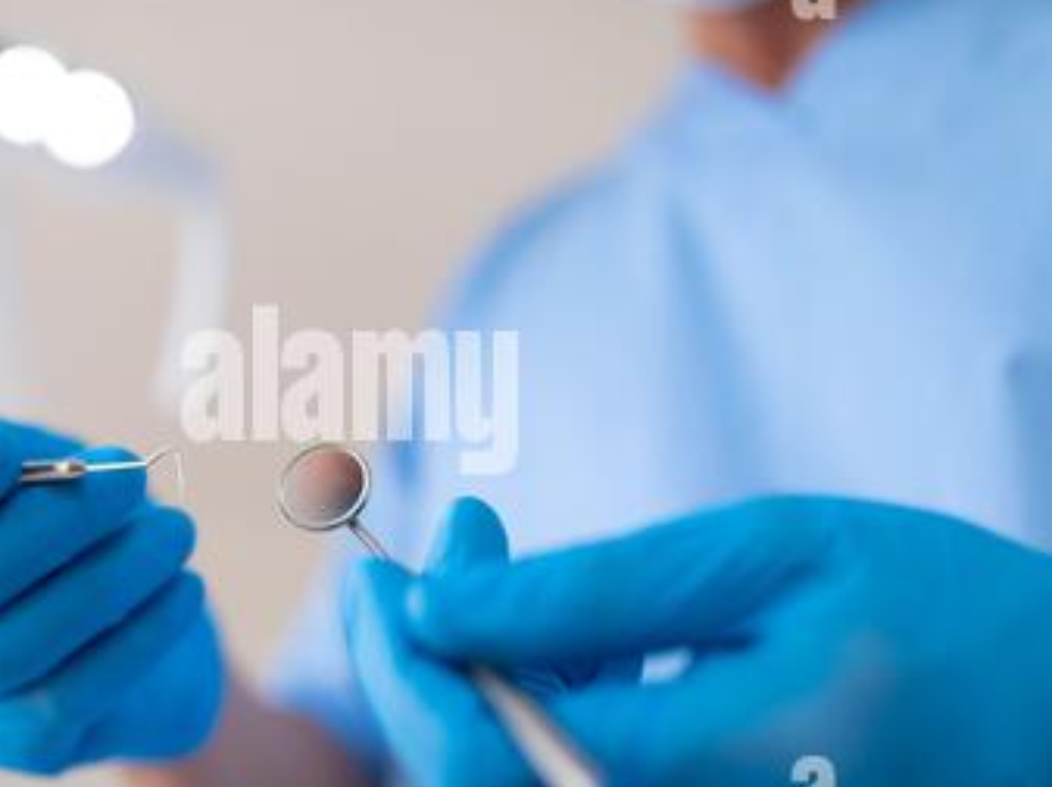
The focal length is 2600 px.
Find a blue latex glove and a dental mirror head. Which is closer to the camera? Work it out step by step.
Blue latex glove: pixel (32, 601), depth ≈ 70.9 cm
Dental mirror head: pixel (329, 491), depth ≈ 61.4 cm
Comparison: 61.4 < 70.9
Closer: dental mirror head
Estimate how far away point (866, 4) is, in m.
0.93
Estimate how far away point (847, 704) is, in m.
0.59
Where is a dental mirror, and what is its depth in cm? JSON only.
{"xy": [522, 719], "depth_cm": 57.5}
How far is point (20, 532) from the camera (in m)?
0.69
